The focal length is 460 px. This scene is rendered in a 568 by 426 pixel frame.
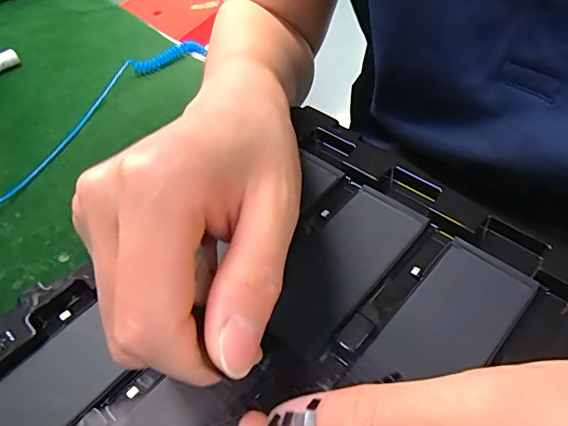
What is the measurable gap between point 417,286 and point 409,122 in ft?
0.29

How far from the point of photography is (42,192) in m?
0.36

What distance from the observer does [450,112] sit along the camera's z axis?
0.22m

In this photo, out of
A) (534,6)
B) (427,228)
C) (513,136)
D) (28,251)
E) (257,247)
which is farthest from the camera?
(28,251)

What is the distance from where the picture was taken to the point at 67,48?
497 mm

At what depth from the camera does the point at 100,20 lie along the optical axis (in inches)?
20.97

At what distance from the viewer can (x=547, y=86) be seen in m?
0.19

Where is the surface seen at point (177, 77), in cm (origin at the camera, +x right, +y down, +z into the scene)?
(-10.2, -13.0, 44.4)

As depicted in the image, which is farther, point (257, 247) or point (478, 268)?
point (478, 268)

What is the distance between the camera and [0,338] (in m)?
0.22

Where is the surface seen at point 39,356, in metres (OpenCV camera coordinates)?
(-0.114, 0.067, 0.219)

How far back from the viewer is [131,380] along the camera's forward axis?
8.16 inches

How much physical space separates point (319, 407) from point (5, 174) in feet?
1.18

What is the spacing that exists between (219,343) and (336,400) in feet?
0.12

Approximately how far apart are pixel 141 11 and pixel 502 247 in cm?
115.9

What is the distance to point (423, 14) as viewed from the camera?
0.21 m

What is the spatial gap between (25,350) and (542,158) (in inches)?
9.90

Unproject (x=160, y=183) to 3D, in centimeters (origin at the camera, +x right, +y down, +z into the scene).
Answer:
(-3.4, -0.8, 12.7)

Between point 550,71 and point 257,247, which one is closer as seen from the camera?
point 257,247

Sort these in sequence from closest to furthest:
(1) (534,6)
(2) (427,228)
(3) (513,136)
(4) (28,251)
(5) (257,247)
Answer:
(5) (257,247) < (1) (534,6) < (3) (513,136) < (2) (427,228) < (4) (28,251)

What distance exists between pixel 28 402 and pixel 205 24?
1.08 metres

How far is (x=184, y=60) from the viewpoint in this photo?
0.45 metres

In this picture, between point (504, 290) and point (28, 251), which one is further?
point (28, 251)
